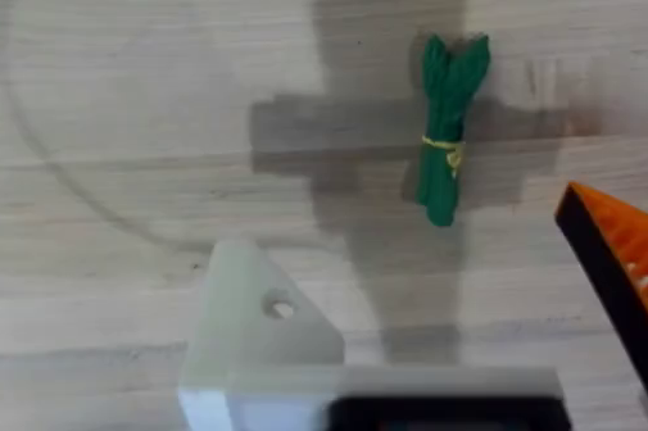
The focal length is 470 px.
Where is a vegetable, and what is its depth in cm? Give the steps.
Pixel: (448, 122)
Opposite edges: (446, 226), (457, 39)
Size in pixels = √((457 − 446)² + (226 − 39)²) = 187 px
True size ≈ 10.3 cm
Depth = focal length × true size ÷ size in pixels = 470 × 10.3 ÷ 187 = 25.9 cm
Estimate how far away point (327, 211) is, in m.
0.285
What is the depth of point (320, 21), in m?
0.251
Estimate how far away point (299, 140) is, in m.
0.270
